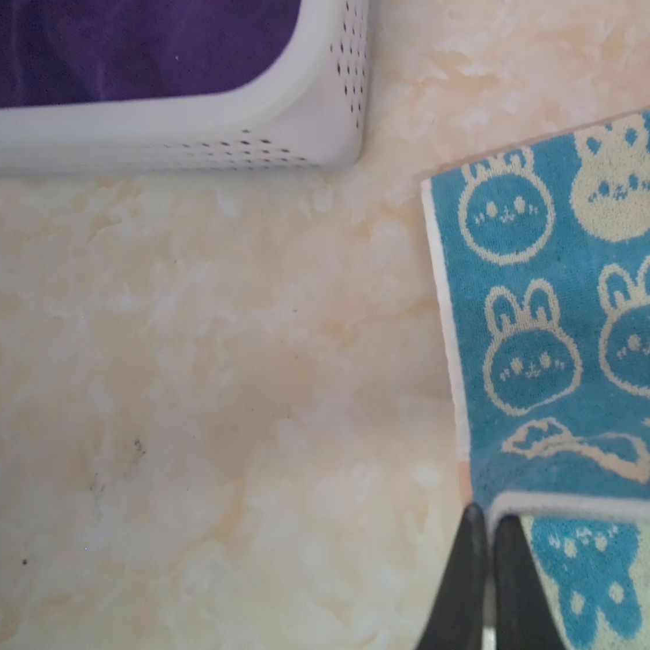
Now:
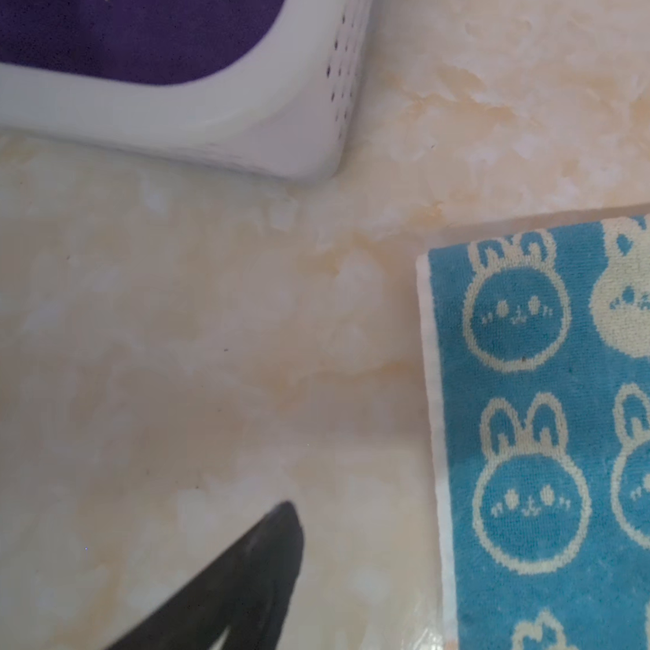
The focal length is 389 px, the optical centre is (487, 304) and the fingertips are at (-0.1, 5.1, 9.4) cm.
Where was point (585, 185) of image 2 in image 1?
[566, 124]
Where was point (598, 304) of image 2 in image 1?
[578, 200]
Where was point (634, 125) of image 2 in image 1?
[606, 64]
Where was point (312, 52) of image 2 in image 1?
[323, 44]
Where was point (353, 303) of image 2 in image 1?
[386, 257]
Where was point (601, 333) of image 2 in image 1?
[582, 224]
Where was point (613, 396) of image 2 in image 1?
[597, 275]
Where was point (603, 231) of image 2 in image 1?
[574, 137]
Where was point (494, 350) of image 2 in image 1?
[489, 246]
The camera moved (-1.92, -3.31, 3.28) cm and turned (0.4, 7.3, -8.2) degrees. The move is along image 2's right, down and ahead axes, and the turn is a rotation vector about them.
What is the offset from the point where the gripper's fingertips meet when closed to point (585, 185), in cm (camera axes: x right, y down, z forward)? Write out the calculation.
Match in image 1: (566, 124)
Lens distortion: small
With the camera's turn undone = (566, 124) rotated by (-0.4, -7.3, 8.2) degrees = (539, 140)
Disparity in x = 539 - 585 = -46 px
Pixels from centre = 539 - 487 = 52 px
Depth = (focal length * move right - pixels from centre * move ahead) / disparity = (389 * (-1.92) - 52 * 3.28) / (-46) = (-746.88 - 170.56) / (-46) = -917.44 / (-46) = 19.9 cm
Right of the camera ≈ 5.0 cm
Down from the camera ≈ -5.8 cm
Offset = (right, down, depth) - fingertips = (5.0, -5.8, 19.9) - (-0.1, 5.1, 9.4) = (5.1, -10.9, 10.5) cm
Between the fingers? no
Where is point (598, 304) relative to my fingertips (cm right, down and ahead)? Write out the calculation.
Match in image 1: (578, 200)
Lens distortion: small, but non-square pixels can throw off triangulation
Depth ≈ 17.2 cm
Right of the camera = (x - centre x) * depth / focal length = (598 - 487) * 17.2 / 389 = 4.9 cm
Down from the camera = (y - centre y) * depth / focal length = (304 - 304) * 17.2 / 389 = 0.0 cm
Offset = (right, down, depth) - fingertips = (4.9, 0.0, 17.2) - (-0.1, 5.1, 9.4) = (5.0, -5.1, 7.8) cm
Between the fingers? no
